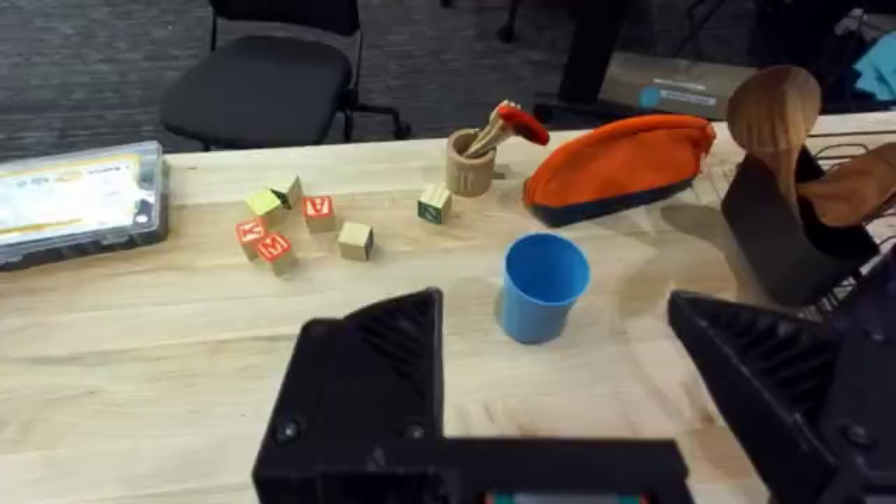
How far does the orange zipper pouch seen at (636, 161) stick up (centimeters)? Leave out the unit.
9.7

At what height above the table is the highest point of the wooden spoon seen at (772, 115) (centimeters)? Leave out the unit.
21.7

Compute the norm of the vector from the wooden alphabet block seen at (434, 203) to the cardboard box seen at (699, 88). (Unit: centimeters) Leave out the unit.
177.8

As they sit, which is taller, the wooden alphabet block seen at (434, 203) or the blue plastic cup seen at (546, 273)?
blue plastic cup

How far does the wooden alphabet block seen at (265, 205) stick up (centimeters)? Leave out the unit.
3.2

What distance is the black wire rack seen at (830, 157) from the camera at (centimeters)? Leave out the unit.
67.9

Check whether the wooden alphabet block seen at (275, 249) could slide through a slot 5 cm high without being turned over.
Yep

